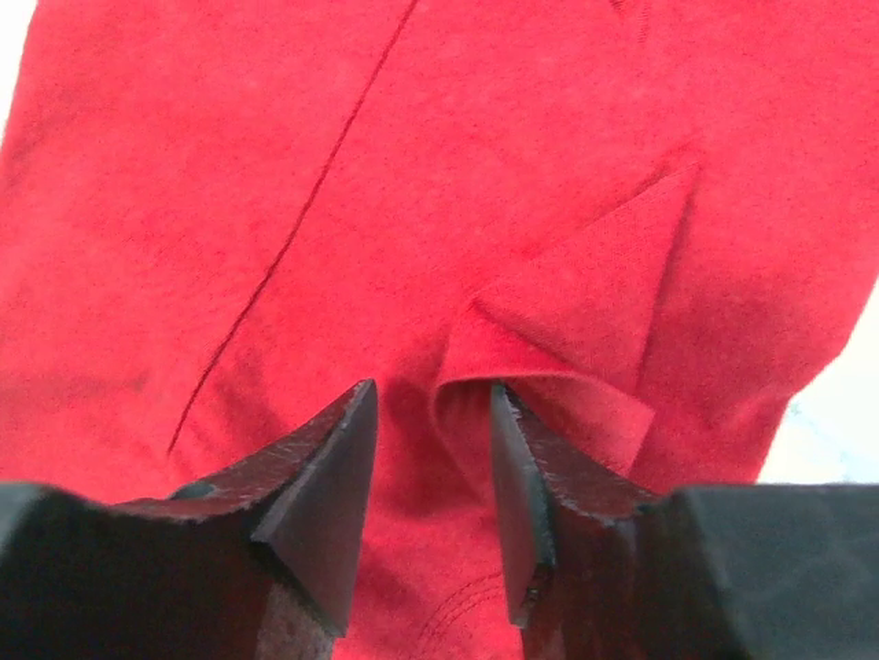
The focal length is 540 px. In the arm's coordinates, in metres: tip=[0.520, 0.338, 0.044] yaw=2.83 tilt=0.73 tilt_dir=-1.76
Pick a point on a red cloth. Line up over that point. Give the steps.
Red cloth: pixel (606, 205)
Going straight down, the gripper lands at: (430, 394)
Gap right in the picture: about 0.047 m
Gap up in the picture: about 0.052 m
Picture right, in the arm's axes = (cos(yaw), sin(yaw)) = (cos(2.83), sin(2.83)) = (-0.952, 0.307)
Picture up, in the arm's axes = (-sin(yaw), cos(yaw)) = (-0.307, -0.952)
Move = gap right * picture right + gap up * picture up = 0.047 * (-0.952, 0.307) + 0.052 * (-0.307, -0.952) = (-0.061, -0.035) m
Goal = tip + move = (0.520, 0.338) + (-0.061, -0.035) = (0.459, 0.303) m
Length of the move = sqrt((-0.061)^2 + (-0.035)^2) = 0.070 m
Lined up to begin with (within 0.02 m)? 0.070 >= 0.02, so no
